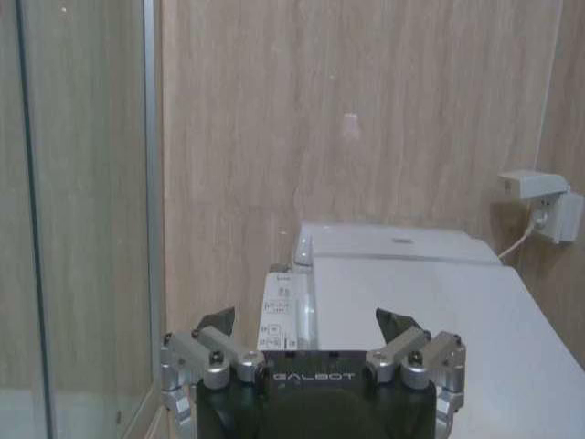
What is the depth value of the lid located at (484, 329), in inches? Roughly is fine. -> 18in
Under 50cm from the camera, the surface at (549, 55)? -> No
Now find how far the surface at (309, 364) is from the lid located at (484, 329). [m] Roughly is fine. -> 0.42m
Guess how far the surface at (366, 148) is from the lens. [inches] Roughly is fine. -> 34in
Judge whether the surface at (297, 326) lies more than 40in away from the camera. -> No
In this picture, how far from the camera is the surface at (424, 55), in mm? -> 827mm
